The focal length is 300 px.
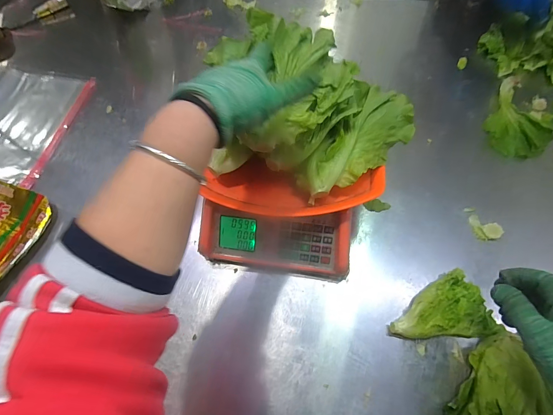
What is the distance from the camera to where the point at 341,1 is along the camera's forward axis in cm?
74.1

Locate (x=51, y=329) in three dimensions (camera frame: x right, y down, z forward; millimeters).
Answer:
(-129, 70, 171)

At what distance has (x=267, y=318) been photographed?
45.6 cm

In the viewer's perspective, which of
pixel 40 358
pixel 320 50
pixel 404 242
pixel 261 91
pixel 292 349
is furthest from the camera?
pixel 404 242

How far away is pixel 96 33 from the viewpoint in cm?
83.1

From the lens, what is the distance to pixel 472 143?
1.766ft

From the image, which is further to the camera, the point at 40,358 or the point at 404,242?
the point at 404,242

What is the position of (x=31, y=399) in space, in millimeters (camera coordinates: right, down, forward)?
(-127, 99, 155)

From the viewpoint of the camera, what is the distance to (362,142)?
39.1 centimetres

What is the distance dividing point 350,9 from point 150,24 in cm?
54.9

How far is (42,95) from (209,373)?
0.754 metres

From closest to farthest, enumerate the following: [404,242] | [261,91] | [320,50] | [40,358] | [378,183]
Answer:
[40,358] < [261,91] < [320,50] < [378,183] < [404,242]

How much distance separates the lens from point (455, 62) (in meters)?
0.634

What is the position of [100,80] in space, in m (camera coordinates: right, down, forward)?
(-0.502, -0.363, 0.847)

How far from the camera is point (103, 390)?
0.173 metres

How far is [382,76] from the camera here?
2.116ft

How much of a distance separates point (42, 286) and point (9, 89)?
80.7cm

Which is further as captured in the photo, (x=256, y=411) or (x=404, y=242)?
(x=404, y=242)

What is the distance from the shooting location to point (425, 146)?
0.552m

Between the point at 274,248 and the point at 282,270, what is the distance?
38 millimetres

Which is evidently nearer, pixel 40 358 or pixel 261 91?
pixel 40 358

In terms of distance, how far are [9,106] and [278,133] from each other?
2.470 feet

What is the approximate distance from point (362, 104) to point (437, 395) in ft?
1.334
